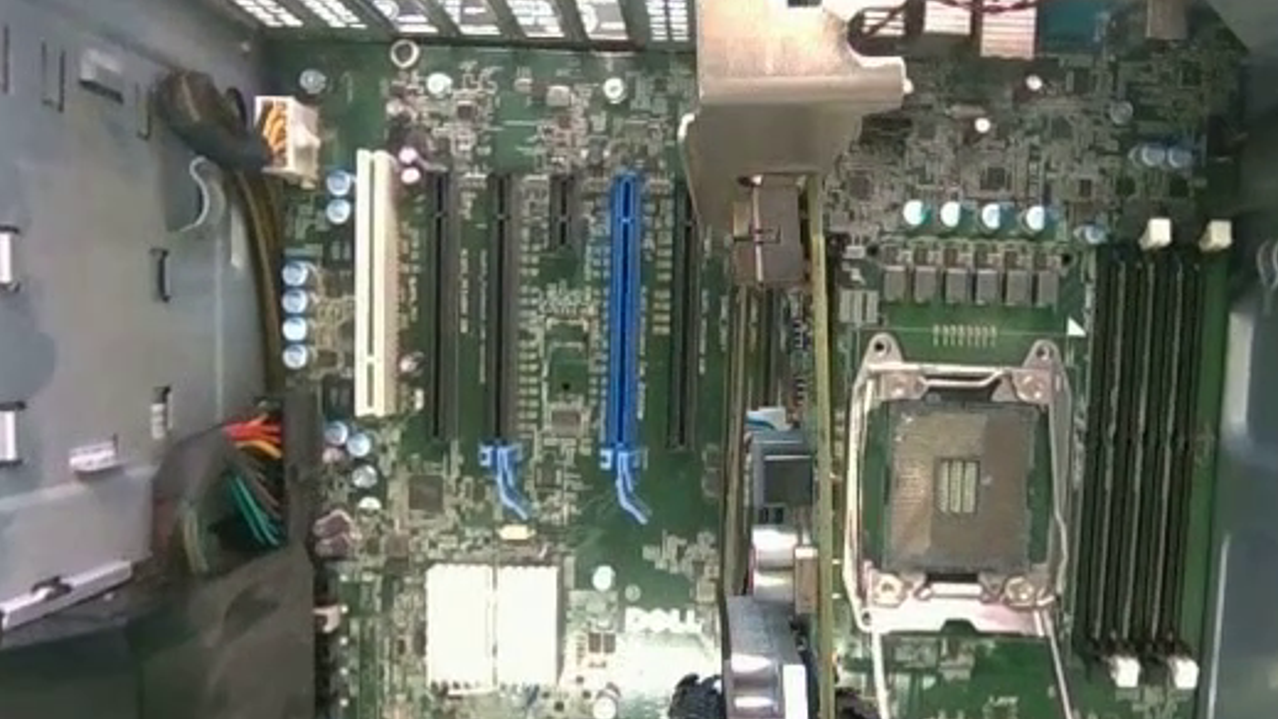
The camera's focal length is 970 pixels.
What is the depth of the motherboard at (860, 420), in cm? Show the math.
True span ≈ 30.3 cm
Opposite edges: (325, 443), (1214, 405)
Span in pixels = √((1214 - 325)² + (443 - 405)²) = 890 px
Depth = focal length · true span / span in pixels = 970 · 30.3 / 890 = 33.0 cm
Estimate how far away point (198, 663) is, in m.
0.242
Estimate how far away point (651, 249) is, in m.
0.326
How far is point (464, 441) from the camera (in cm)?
33.0
